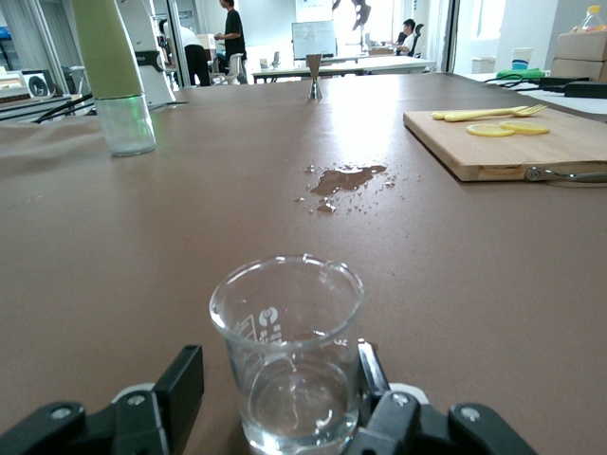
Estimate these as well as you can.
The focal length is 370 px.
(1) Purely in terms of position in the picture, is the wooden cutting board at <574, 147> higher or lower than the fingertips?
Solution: higher
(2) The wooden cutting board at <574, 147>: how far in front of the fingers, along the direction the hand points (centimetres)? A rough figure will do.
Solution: ~24 cm
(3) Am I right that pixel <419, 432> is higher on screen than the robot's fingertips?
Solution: no
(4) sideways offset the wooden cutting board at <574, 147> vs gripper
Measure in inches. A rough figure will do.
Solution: right by 12 in
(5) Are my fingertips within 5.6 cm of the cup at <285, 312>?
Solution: yes
